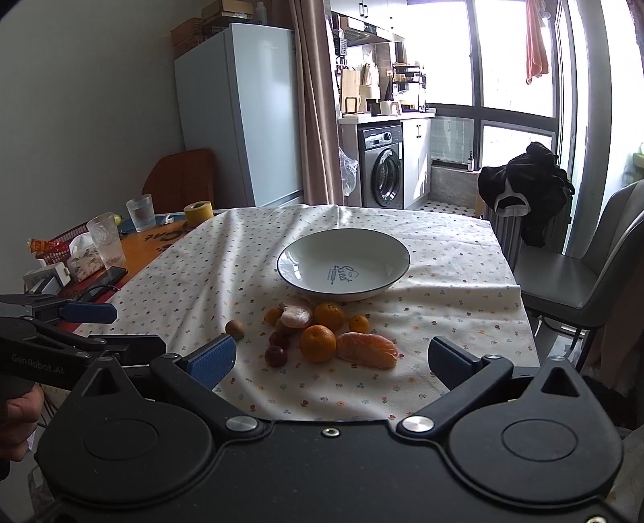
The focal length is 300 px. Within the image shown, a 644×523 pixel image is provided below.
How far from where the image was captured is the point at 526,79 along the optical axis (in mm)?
1571

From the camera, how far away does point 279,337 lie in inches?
13.87

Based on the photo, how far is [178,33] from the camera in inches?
41.43

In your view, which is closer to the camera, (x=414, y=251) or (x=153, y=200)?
(x=414, y=251)

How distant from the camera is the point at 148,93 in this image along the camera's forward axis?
1.148 meters

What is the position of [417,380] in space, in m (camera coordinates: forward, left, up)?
(0.299, -0.095, -0.125)

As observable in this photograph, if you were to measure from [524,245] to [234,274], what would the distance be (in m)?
1.259

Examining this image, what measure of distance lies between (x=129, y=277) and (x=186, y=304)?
224mm

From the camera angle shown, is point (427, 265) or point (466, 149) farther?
point (466, 149)

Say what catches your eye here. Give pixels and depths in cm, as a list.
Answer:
- white blue-rimmed ceramic bowl [298,258]: 51.2 cm

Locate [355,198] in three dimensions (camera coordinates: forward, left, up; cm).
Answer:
(191.5, -16.4, 43.3)

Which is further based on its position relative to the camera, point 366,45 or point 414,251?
point 366,45

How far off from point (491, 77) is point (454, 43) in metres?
0.509

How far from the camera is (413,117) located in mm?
2286

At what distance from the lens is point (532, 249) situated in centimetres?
112.4

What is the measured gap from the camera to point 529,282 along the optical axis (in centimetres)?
92.4

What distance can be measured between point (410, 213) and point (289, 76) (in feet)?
3.346

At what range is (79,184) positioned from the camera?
1002 mm
